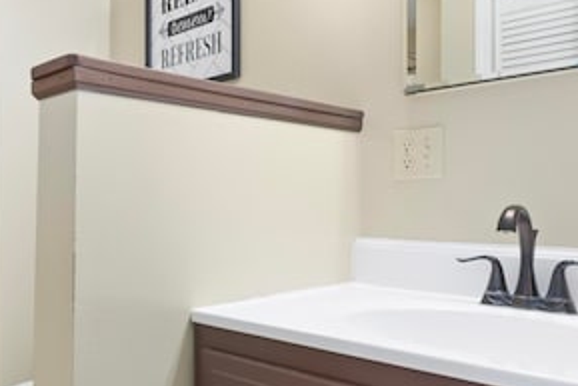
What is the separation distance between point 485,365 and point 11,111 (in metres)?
1.68

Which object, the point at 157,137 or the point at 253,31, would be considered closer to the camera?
the point at 157,137

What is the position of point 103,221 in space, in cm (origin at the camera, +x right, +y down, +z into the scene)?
(-32, 5, 98)

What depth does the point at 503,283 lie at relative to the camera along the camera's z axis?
1302mm

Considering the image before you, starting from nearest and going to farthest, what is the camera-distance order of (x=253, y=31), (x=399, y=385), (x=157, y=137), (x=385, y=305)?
1. (x=399, y=385)
2. (x=157, y=137)
3. (x=385, y=305)
4. (x=253, y=31)

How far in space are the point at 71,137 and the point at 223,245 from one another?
1.30 ft

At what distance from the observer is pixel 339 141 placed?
1.52 meters

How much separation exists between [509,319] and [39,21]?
5.72ft

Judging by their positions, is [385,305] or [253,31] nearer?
[385,305]

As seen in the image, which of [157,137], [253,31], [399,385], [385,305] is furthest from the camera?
[253,31]

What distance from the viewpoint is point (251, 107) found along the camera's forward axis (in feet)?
4.16

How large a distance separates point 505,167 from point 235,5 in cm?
95

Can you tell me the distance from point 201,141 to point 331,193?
0.44 metres

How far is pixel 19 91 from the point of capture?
1.91 metres

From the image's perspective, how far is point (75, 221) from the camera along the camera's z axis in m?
0.95

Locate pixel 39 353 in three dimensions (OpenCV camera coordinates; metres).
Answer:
(-0.46, 0.29, 1.01)

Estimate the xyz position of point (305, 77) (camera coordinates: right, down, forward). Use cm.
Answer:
(3, -32, 171)

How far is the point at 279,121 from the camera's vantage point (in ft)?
4.42

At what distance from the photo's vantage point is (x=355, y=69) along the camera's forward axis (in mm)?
1602

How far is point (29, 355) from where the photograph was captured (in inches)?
75.6

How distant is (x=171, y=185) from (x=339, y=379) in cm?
45

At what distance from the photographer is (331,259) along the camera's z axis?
4.87ft
